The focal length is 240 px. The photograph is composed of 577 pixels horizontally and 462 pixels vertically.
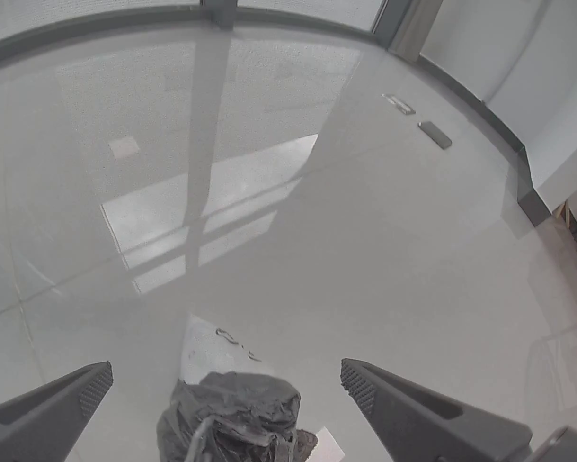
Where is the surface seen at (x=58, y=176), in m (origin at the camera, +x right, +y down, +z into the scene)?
(-0.323, -0.086, 0.247)

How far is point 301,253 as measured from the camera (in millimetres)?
318

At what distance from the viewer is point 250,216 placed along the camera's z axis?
0.32m

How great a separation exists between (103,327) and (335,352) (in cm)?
24.8

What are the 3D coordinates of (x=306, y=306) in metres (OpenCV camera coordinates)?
(0.022, 0.086, 0.279)

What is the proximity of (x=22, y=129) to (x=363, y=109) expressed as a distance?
834 millimetres

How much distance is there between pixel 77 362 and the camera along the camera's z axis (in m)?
0.15

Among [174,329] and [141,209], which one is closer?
[174,329]

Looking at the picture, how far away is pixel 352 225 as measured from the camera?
381mm

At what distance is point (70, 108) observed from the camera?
1.079 ft

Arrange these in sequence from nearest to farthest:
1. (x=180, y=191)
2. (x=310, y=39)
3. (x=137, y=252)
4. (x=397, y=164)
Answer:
(x=137, y=252) < (x=180, y=191) < (x=397, y=164) < (x=310, y=39)

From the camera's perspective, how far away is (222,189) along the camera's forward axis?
1.091 feet

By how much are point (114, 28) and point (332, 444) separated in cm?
118.8

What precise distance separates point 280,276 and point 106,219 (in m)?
0.23

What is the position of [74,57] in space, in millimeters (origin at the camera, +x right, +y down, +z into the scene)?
(-587, -539, 450)

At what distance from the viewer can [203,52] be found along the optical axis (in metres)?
0.63

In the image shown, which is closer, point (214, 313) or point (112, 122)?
point (214, 313)

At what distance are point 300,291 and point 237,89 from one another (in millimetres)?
483

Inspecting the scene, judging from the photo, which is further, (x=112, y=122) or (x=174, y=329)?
(x=112, y=122)

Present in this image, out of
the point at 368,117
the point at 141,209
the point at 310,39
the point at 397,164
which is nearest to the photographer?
the point at 141,209

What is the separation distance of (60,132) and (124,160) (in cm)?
16.4

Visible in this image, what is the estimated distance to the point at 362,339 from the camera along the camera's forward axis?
0.28 m

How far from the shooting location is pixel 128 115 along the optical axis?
14.29 inches
